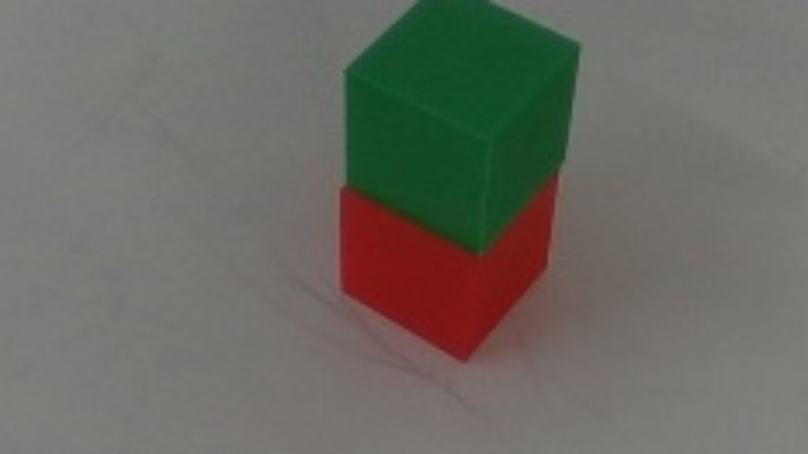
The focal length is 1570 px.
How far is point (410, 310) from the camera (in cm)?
51.6
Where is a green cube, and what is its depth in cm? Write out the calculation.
Location: (466, 74)
Opposite edges: (405, 213), (506, 12)
Span in pixels = √((506 − 405)² + (213 − 12)²) = 225 px
Physical span ≈ 6.8 cm
Depth = focal length × physical span ÷ span in pixels = 1570 × 6.8 ÷ 225 = 47.4 cm
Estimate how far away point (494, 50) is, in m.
0.459
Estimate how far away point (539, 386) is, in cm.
51.6
